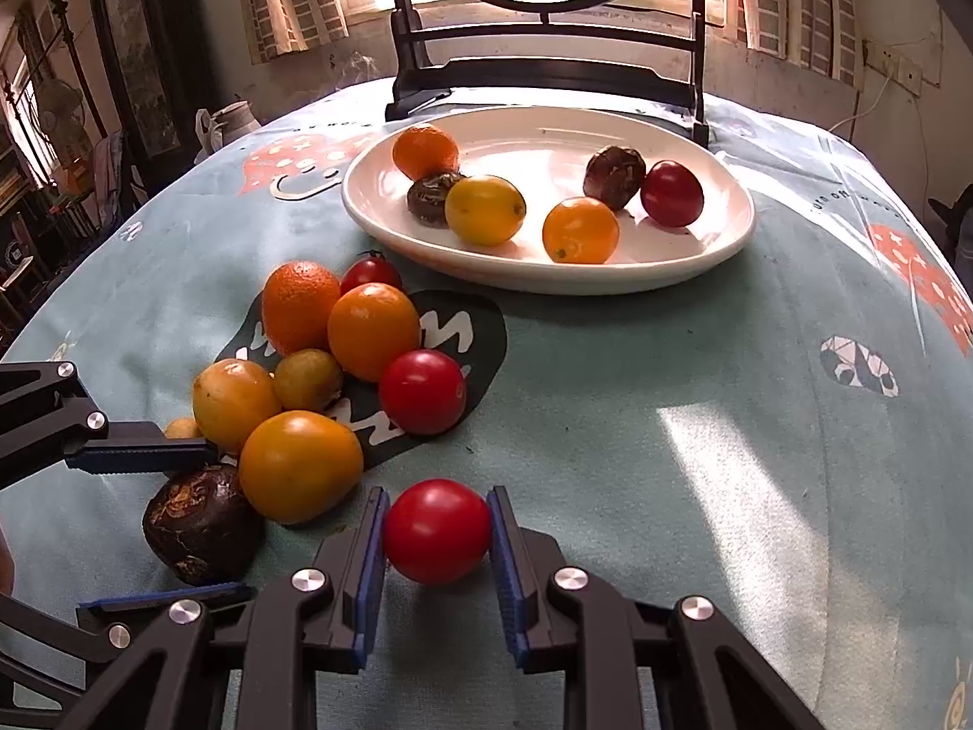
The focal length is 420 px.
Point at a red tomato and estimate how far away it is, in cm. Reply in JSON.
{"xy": [437, 531], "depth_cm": 10.2}
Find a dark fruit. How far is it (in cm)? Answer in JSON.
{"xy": [203, 525], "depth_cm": 11.7}
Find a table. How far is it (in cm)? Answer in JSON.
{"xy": [688, 425], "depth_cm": 13.3}
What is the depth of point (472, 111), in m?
0.298
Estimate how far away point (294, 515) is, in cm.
12.4
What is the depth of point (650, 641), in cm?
6.2
